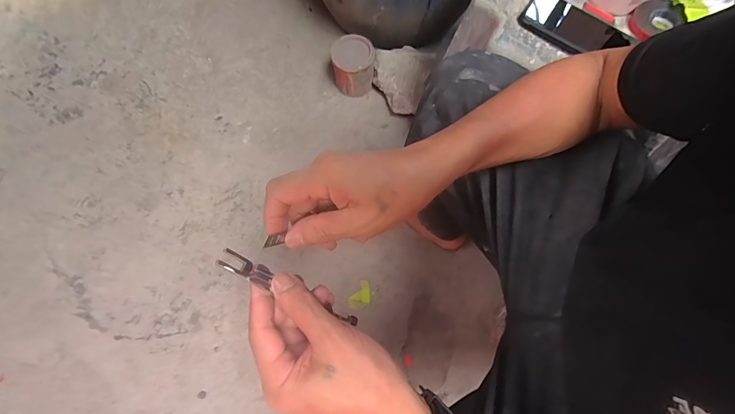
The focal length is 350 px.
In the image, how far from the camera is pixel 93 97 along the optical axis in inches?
34.67

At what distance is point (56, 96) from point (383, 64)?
825 mm

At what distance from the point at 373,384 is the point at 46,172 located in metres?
1.003

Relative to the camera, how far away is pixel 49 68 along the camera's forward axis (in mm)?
892

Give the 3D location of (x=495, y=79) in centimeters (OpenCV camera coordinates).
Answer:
(14.0, -14.0, 38.1)

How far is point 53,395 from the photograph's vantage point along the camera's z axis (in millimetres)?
726

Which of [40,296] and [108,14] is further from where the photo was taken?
[108,14]

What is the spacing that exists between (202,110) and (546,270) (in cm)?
85.8

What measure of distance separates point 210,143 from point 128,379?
55.1 centimetres

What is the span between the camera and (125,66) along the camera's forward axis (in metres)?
0.904

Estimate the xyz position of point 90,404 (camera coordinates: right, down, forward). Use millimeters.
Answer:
(-577, 410, 724)

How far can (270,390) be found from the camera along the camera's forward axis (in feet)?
0.755

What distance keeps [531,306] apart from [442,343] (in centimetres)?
40.7

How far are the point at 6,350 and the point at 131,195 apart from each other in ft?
1.318

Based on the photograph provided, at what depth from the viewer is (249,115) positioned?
87.8cm

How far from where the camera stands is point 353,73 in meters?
0.799

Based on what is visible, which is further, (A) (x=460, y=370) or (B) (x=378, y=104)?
(B) (x=378, y=104)

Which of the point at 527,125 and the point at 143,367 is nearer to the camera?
the point at 527,125

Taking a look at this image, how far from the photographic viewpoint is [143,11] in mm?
948

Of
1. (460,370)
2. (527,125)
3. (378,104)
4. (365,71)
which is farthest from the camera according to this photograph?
(378,104)

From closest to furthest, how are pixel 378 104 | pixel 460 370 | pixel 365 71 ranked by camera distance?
pixel 460 370, pixel 365 71, pixel 378 104

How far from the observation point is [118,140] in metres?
0.857

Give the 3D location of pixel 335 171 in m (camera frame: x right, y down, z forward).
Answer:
(-0.022, -0.025, 0.246)
